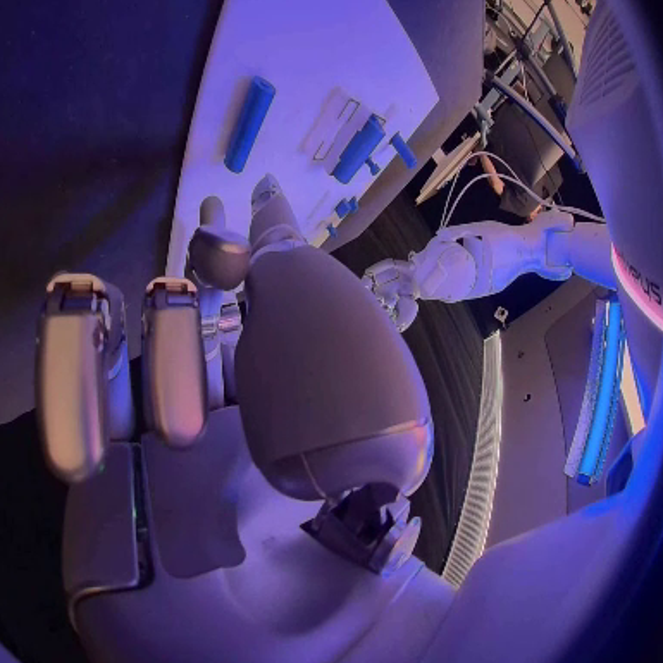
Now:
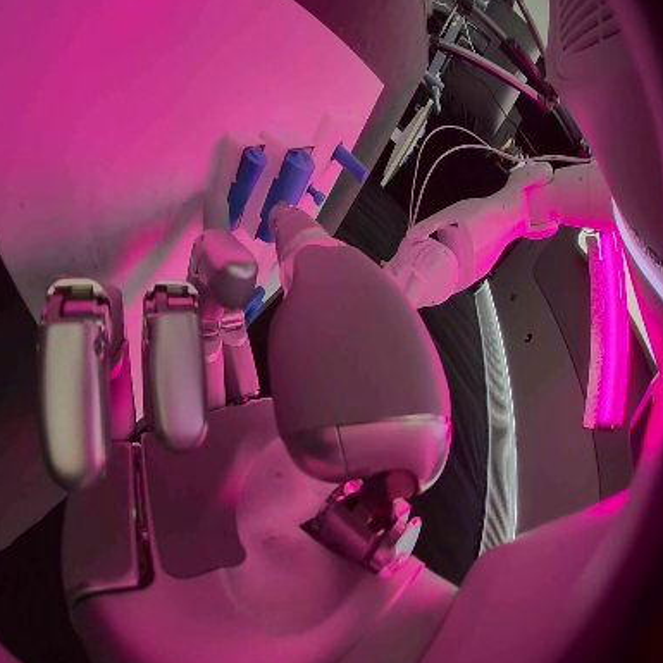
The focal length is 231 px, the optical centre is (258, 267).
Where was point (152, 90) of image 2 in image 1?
[317, 35]
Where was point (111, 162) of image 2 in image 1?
[282, 65]
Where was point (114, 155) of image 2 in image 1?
[286, 62]
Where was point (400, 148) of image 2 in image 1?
[441, 171]
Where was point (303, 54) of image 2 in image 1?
[392, 52]
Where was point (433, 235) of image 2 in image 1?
[459, 240]
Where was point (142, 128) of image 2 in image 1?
[304, 54]
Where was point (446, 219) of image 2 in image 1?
[473, 231]
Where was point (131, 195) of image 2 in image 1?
[281, 94]
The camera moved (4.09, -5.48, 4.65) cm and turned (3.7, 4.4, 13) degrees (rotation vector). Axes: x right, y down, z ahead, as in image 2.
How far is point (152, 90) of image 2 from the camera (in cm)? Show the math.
Same point in image 1: (317, 35)
Lens distortion: too large to triangulate
Depth ≈ 7.1 cm
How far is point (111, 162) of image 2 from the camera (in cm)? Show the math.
Same point in image 1: (282, 65)
Lens distortion: too large to triangulate
Depth ≈ 7.5 cm
